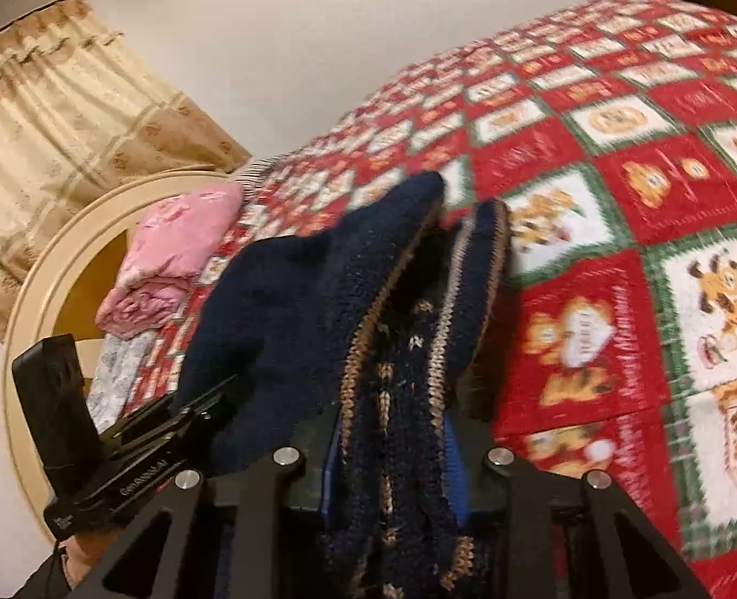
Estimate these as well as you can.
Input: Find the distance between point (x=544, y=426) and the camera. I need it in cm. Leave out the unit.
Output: 12.2
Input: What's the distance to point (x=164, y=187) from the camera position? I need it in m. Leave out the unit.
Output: 1.244
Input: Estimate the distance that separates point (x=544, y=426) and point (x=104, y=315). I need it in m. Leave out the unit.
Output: 1.213
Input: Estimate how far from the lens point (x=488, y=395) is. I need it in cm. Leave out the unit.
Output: 15.0
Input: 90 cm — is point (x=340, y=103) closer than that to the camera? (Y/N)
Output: N.
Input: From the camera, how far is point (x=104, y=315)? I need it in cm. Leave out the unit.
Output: 85.8
